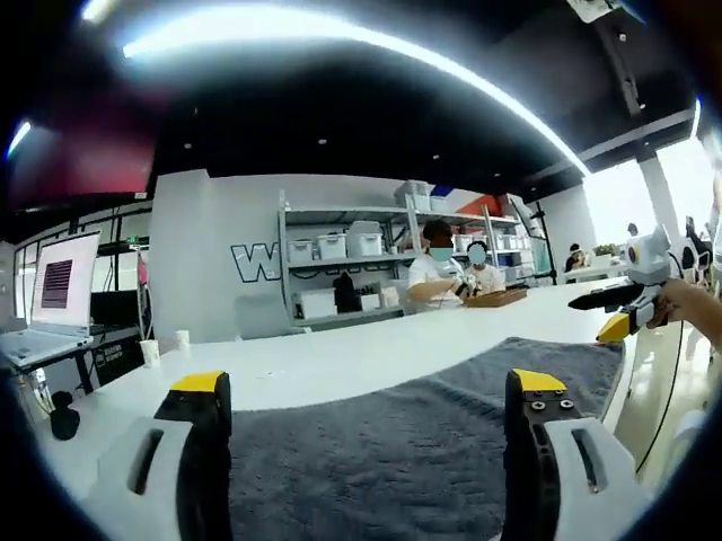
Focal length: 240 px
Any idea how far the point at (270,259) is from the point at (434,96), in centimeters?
approx. 265.2 cm
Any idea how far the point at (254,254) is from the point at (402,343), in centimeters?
approx. 242.7 cm
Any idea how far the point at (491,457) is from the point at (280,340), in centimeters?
approx. 97.5 cm
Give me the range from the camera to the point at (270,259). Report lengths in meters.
approx. 2.706 m
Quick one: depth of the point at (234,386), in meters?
approx. 0.427 m
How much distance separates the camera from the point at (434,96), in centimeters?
approx. 196.3 cm
